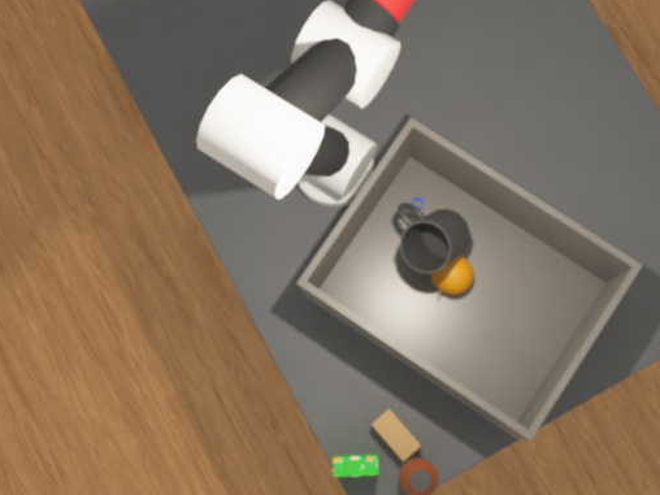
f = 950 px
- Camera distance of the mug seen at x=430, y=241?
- 1.48 metres
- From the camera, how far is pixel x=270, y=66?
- 1.61 metres
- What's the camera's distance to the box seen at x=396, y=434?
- 1.46 metres
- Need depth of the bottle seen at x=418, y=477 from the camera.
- 1.36 metres
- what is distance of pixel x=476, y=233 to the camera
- 1.54 metres
